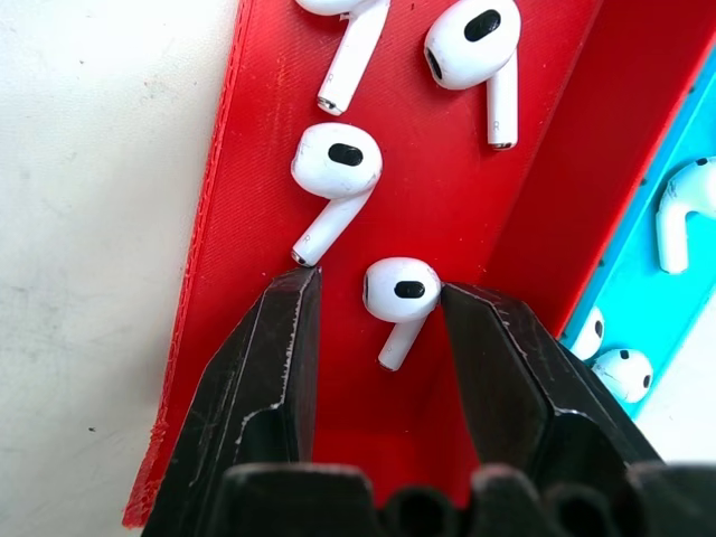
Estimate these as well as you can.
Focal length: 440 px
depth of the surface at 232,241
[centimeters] Approx. 9.7cm.
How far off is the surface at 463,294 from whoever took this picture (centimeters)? Approx. 9.8cm.
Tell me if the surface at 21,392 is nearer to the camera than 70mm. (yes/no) No.
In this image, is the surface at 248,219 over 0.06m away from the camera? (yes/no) Yes.
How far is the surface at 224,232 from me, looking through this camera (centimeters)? Approx. 9.6cm.
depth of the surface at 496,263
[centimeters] Approx. 10.8cm.
